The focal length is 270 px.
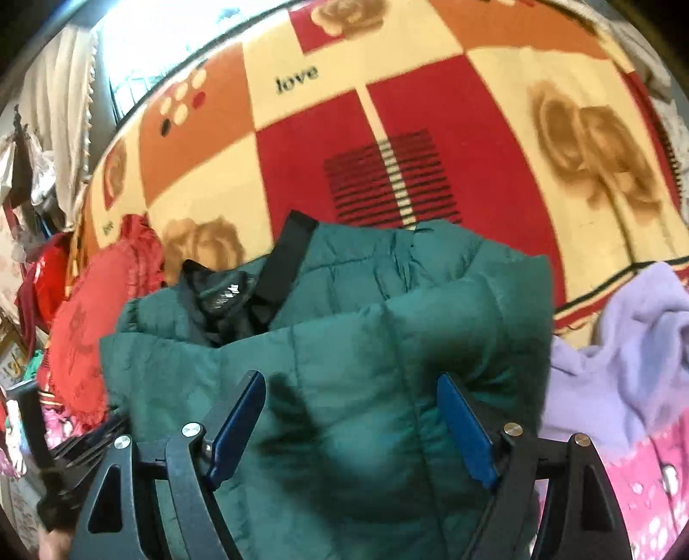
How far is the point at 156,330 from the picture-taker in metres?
0.243

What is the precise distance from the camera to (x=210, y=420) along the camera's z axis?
6.9 cm

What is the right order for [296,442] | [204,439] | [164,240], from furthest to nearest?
1. [164,240]
2. [296,442]
3. [204,439]

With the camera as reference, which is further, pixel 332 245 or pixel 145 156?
pixel 145 156

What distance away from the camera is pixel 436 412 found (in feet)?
0.311

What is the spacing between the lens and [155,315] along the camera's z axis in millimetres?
251

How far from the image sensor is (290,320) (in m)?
0.199

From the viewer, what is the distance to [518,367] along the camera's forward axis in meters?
0.091

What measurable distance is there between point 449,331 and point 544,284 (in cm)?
5.1

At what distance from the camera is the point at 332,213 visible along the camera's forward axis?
250 millimetres

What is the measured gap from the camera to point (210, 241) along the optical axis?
299 mm

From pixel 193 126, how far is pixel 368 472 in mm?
445

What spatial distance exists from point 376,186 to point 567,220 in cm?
19.1

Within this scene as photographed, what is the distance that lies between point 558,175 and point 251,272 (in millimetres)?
310

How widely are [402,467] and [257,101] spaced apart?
1.244 feet

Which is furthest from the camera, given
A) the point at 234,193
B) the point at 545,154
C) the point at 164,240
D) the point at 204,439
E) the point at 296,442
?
the point at 164,240

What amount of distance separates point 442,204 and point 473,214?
0.096 ft

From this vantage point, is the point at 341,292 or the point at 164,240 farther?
the point at 164,240

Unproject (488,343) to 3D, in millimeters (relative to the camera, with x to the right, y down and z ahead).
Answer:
(56, 15, 93)

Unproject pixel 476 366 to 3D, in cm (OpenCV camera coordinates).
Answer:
(5.1, 2.4, 9.5)

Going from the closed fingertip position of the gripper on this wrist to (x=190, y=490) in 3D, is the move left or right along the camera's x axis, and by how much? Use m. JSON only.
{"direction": "left", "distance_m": 0.036}

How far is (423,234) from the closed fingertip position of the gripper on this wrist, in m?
0.116

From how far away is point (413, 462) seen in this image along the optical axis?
90 millimetres

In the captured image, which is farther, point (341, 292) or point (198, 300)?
point (198, 300)

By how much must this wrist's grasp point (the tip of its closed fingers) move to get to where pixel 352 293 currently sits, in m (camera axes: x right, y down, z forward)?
(0.003, -0.045, 0.058)

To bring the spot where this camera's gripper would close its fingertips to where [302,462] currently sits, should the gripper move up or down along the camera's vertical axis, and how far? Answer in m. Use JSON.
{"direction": "down", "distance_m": 0.031}

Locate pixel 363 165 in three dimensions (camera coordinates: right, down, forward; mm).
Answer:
(17, -136, 234)
